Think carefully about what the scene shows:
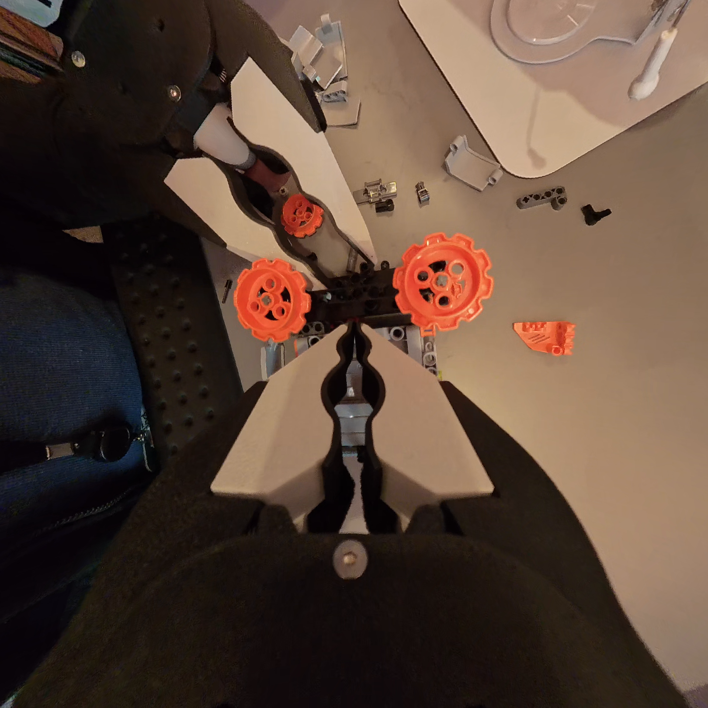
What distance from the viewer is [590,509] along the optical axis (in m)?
0.22

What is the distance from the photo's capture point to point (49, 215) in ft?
0.83

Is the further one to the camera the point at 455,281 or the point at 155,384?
the point at 155,384

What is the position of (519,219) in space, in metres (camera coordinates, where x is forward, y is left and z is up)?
(0.240, -0.133, 0.108)

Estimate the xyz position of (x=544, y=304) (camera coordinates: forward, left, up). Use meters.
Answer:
(0.234, -0.150, 0.039)

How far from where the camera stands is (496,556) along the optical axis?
1.97 inches

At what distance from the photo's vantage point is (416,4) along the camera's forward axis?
0.844 feet

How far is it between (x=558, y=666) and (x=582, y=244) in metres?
0.27

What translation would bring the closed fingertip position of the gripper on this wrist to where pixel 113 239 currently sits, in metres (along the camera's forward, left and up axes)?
(0.145, 0.241, 0.100)

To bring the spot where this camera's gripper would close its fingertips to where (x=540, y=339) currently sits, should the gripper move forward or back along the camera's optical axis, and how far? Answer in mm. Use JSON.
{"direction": "forward", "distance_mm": 79}

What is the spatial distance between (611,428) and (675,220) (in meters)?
0.16

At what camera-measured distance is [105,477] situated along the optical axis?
22.8cm

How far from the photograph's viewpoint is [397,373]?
0.10 m

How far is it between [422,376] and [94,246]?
0.37m

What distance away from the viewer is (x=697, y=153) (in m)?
0.21

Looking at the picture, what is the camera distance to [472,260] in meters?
0.12

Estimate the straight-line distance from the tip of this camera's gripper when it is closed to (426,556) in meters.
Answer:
0.11

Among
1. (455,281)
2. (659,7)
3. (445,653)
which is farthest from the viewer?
(659,7)

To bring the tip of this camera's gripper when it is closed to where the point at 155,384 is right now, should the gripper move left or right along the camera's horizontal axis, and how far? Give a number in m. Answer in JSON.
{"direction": "left", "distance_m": 0.190}

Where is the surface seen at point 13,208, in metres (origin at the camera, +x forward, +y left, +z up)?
(0.237, 0.272, 0.116)

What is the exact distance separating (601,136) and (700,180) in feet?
0.24

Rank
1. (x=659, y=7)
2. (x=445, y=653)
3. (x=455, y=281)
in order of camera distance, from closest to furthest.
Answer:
(x=445, y=653) < (x=455, y=281) < (x=659, y=7)

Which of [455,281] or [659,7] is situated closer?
[455,281]

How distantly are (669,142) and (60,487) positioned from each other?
489 millimetres

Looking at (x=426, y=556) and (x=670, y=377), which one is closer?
(x=426, y=556)

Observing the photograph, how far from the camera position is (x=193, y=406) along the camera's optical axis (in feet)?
0.90

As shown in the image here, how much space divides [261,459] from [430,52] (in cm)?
34.8
